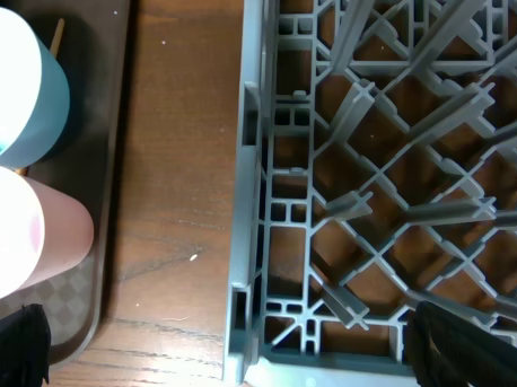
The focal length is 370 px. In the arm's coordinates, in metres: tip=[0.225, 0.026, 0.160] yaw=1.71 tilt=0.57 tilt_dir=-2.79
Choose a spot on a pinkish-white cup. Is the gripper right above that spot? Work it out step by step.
Pinkish-white cup: pixel (6, 235)
Going straight down, the gripper lands at: (245, 296)
Offset right in the picture ≈ -0.170 m
Offset up in the picture ≈ 0.030 m
Picture right, in the arm's axes = (cos(yaw), sin(yaw)) = (cos(1.71), sin(1.71)) = (-0.139, 0.990)
Picture up, in the arm's axes = (-sin(yaw), cos(yaw)) = (-0.990, -0.139)
Move = offset right · picture right + offset up · picture up = -0.170 · (-0.139, 0.990) + 0.030 · (-0.990, -0.139) = (-0.006, -0.172) m
Target = tip + move = (0.225, 0.026) + (-0.006, -0.172) = (0.219, -0.146) m
Distance to move = √((-0.006)² + (-0.172)²) = 0.172 m
Lined up (within 0.02 m)? 0.172 ≥ 0.02, so no
